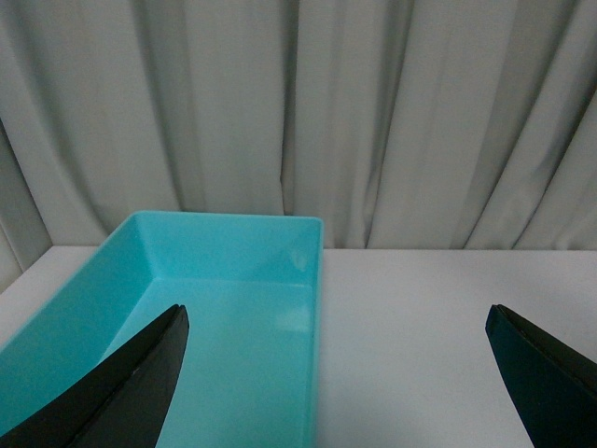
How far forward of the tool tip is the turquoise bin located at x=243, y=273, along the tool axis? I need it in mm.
Approximately 323 mm
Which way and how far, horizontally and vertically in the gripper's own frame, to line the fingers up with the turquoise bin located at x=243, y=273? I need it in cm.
Left by 8.0 cm, down by 22.8 cm
